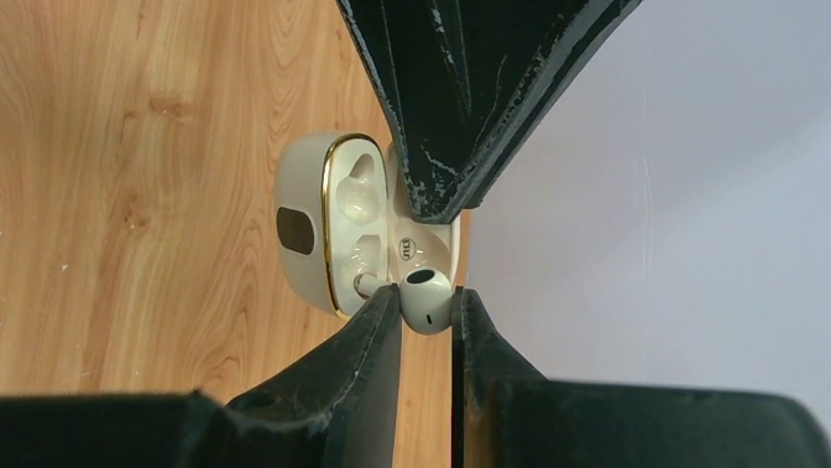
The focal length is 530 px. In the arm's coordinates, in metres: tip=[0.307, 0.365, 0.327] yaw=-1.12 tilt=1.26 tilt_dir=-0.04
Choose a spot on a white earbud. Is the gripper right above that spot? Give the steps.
White earbud: pixel (424, 285)
Spot straight below the gripper: (20, 303)
Gap right in the picture ≈ -0.009 m (as if seen from straight overhead; perspective puts the point's pixel right of the landing spot)
Gap up in the picture ≈ 0.005 m
Picture right, in the arm's axes = (cos(yaw), sin(yaw)) = (cos(-1.12), sin(-1.12)) = (0.436, -0.900)
Picture up, in the arm's axes = (-sin(yaw), cos(yaw)) = (0.900, 0.436)
Move = gap right · picture right + gap up · picture up = -0.009 · (0.436, -0.900) + 0.005 · (0.900, 0.436) = (0.001, 0.010) m
New position = tip + move = (0.307, 0.365) + (0.001, 0.010) = (0.308, 0.375) m
Length of the move = √(0.001² + 0.010²) = 0.010 m
Lined up (within 0.02 m)? 0.010 < 0.02, so yes
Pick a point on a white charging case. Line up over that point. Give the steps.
White charging case: pixel (348, 230)
Spot straight below the gripper: (20, 303)
Gap right in the picture ≈ -0.017 m (as if seen from straight overhead; perspective puts the point's pixel right of the landing spot)
Gap up in the picture ≈ 0.020 m
Picture right, in the arm's axes = (cos(yaw), sin(yaw)) = (cos(-1.12), sin(-1.12)) = (0.436, -0.900)
Picture up, in the arm's axes = (-sin(yaw), cos(yaw)) = (0.900, 0.436)
Move = gap right · picture right + gap up · picture up = -0.017 · (0.436, -0.900) + 0.020 · (0.900, 0.436) = (0.011, 0.024) m
New position = tip + move = (0.307, 0.365) + (0.011, 0.024) = (0.318, 0.389) m
Length of the move = √(0.011² + 0.024²) = 0.026 m
Lined up before the move (within 0.02 m)? 0.026 ≥ 0.02, so no
